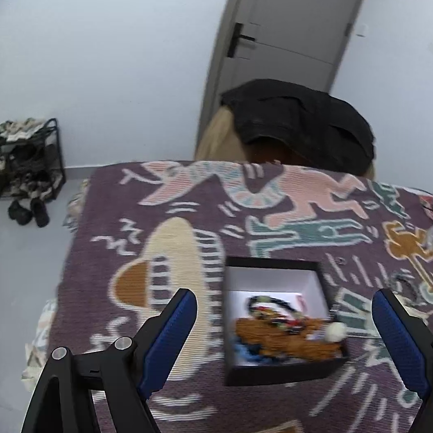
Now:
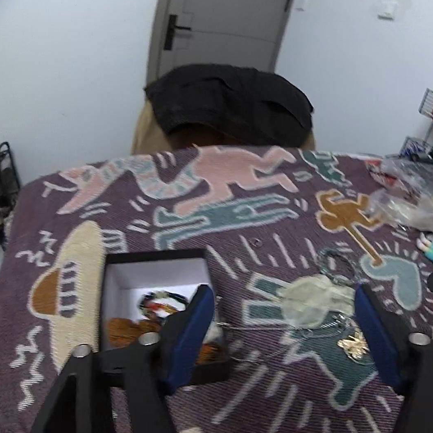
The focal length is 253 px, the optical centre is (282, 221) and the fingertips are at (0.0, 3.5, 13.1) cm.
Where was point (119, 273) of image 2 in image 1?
[230, 275]
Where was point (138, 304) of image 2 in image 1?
[245, 306]
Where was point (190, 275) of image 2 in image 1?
[299, 284]
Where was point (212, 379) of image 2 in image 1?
[317, 376]
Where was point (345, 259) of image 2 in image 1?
[409, 284]
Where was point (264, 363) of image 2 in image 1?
[352, 365]
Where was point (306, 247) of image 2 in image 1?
[379, 270]
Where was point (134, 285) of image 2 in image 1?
[238, 288]
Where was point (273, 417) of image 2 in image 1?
[358, 410]
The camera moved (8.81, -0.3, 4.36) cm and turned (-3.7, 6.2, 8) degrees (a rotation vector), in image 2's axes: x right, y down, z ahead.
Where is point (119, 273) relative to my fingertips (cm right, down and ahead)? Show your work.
In image 1: (230, 275)
Lens distortion: too large to triangulate
Estimated depth ≈ 21.1 cm
Right of the camera ≈ -16.4 cm
Down from the camera ≈ 5.2 cm
From the fingertips = (right, down, depth) − fingertips = (-16.4, 5.2, 21.1) − (0.0, 3.5, 13.1) = (-16.4, 1.7, 8.0) cm
Between the fingers? no
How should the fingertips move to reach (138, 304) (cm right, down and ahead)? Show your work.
In image 1: (245, 306)
Lens distortion: too large to triangulate
Estimated depth ≈ 20.9 cm
Right of the camera ≈ -14.1 cm
Down from the camera ≈ 8.0 cm
From the fingertips = (right, down, depth) − fingertips = (-14.1, 8.0, 20.9) − (0.0, 3.5, 13.1) = (-14.1, 4.5, 7.8) cm
Between the fingers? no
